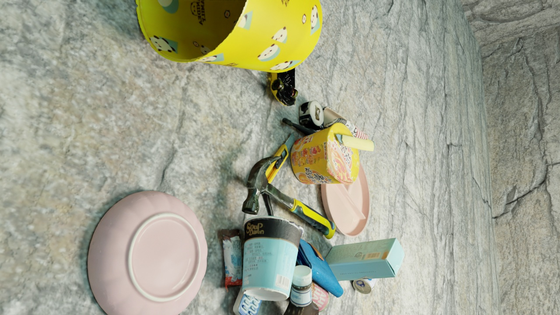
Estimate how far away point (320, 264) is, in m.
0.814
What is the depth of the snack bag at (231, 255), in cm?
69.1
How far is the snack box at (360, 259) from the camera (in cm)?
89.7
